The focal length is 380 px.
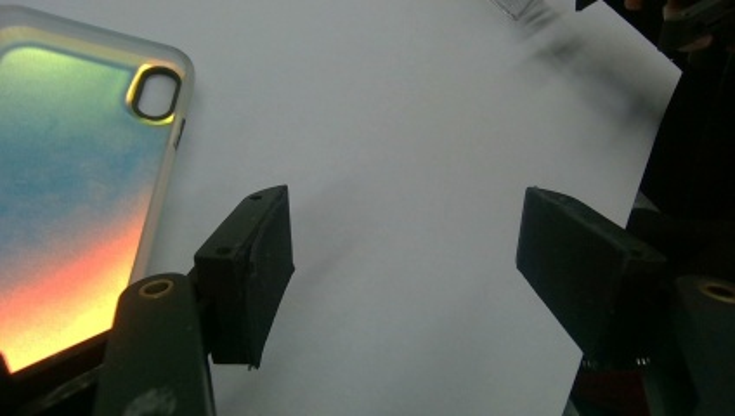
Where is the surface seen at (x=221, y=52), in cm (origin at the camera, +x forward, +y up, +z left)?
(18.9, 7.8, 7.3)

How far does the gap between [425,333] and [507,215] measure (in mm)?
93

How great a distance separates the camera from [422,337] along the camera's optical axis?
15.9 cm

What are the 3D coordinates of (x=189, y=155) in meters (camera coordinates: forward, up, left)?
(0.156, 0.022, 0.073)

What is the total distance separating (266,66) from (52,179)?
10.8cm

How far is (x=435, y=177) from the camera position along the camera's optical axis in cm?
20.8

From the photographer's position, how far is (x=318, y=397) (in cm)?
13.2

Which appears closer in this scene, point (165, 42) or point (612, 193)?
point (165, 42)

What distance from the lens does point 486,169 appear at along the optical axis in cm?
22.9

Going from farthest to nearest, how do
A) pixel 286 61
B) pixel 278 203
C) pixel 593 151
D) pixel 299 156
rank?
pixel 593 151
pixel 286 61
pixel 299 156
pixel 278 203

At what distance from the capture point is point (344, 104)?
206mm

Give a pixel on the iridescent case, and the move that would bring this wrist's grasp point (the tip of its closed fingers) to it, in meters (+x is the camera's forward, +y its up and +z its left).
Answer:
[78,163], offset (0.024, 0.023, 0.116)

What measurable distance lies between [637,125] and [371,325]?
1.100 ft

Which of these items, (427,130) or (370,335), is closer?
(370,335)

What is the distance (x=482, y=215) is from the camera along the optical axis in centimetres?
20.9

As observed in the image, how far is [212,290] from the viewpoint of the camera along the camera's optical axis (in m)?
0.07

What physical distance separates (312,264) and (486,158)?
13.6 centimetres

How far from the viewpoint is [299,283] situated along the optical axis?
14.9 centimetres
